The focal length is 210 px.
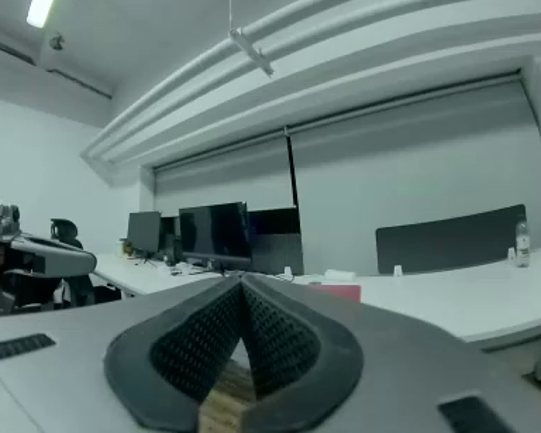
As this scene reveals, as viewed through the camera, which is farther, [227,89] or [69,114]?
[69,114]

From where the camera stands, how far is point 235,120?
5.025ft

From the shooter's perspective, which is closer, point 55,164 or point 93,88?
point 55,164

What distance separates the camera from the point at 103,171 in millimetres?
2382

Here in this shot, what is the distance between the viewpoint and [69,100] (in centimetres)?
187.4

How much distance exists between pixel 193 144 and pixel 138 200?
1039mm

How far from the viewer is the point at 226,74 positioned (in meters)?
1.13

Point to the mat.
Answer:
[337,292]

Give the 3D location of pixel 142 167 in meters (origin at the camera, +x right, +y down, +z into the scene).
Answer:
(-1.514, -0.543, 2.202)

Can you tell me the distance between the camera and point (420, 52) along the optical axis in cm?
93.9

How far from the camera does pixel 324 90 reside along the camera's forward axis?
1209mm

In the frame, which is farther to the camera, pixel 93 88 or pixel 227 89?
pixel 93 88

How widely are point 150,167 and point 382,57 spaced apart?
2.56 metres

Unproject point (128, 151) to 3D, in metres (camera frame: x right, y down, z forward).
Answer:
(-1.746, -0.746, 2.186)

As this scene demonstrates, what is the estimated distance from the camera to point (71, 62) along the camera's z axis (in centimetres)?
169.6

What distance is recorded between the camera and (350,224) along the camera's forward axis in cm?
139.9

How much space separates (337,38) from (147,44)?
7.614 ft

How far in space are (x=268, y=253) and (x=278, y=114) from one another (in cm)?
93.1
